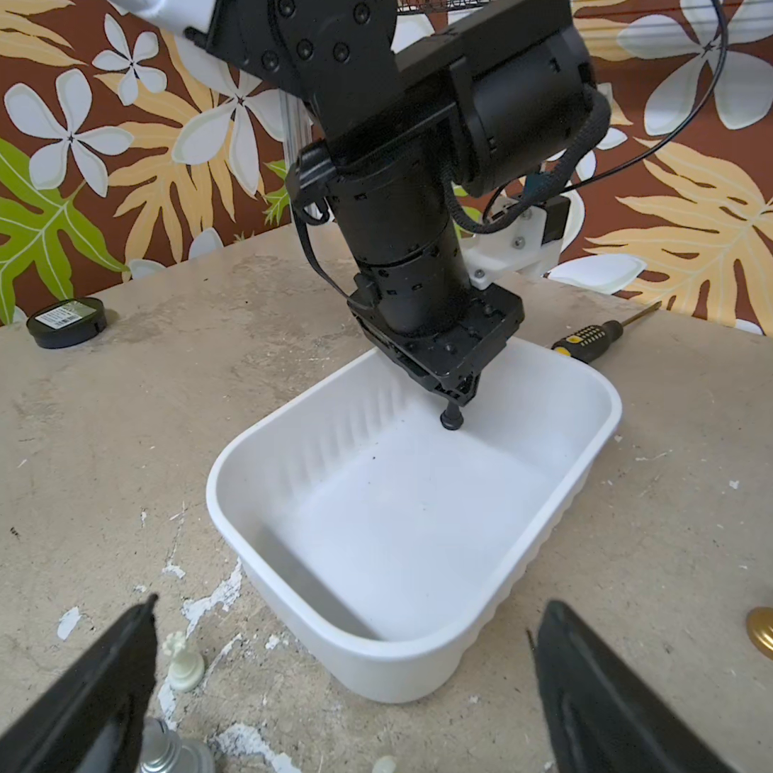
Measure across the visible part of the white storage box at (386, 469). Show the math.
Real size: about 16.6 cm
Endpoints: (290, 402), (525, 567)
Size in pixels = sqrt((525 - 290)^2 + (567 - 402)^2) = 287 px
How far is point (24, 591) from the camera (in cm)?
29.0
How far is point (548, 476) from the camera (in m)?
0.33
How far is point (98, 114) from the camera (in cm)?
63.5
